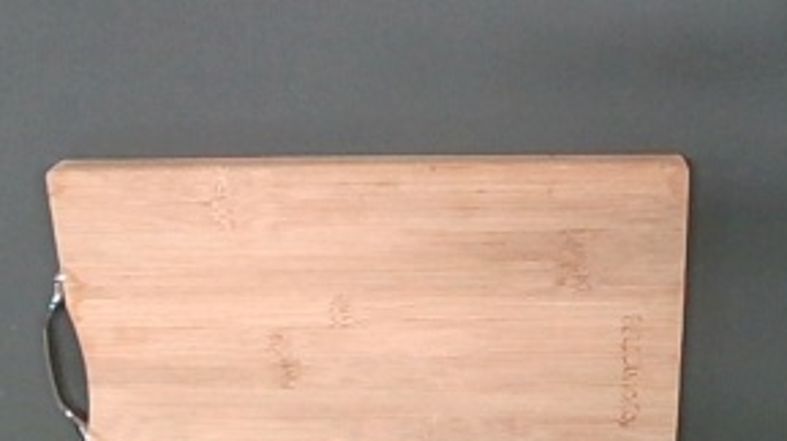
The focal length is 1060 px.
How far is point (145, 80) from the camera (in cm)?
54.3
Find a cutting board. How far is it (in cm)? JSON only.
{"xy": [377, 352], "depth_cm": 56.9}
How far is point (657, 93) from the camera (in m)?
0.531
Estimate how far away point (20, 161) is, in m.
0.561
